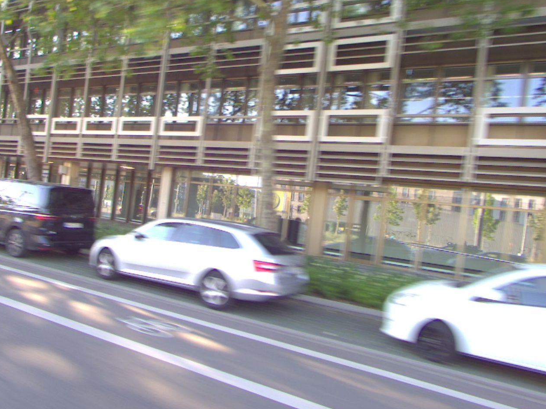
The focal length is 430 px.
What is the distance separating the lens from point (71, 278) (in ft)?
27.9

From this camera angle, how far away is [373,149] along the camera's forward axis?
15.3m

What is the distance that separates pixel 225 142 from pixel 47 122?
10796 millimetres

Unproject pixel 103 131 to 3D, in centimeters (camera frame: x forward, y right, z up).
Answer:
(2188, -895, 374)

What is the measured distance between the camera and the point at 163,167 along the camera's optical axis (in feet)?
65.9

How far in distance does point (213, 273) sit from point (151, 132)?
13.1m

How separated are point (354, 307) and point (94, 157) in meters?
17.9

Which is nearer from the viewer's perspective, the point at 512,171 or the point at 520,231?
the point at 512,171

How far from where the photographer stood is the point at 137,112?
2121cm

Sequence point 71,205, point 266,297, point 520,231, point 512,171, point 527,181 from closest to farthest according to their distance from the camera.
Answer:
point 266,297 → point 71,205 → point 527,181 → point 512,171 → point 520,231

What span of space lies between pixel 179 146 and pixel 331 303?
38.5 ft

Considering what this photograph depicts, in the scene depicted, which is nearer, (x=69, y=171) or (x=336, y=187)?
(x=336, y=187)

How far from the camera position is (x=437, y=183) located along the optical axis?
605 inches

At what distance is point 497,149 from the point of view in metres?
13.9

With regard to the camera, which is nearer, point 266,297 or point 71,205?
point 266,297

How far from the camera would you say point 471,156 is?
14.1 m

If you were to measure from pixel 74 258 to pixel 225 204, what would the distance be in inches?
566

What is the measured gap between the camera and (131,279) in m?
9.14

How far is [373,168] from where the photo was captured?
1512cm

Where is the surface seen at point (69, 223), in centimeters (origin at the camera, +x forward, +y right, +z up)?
(1018, -509, -44)

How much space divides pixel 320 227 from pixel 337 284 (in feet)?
25.2

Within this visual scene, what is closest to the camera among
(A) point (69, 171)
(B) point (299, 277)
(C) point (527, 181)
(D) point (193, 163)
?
(B) point (299, 277)

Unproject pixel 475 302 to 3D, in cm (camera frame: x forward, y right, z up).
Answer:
(596, 263, -124)
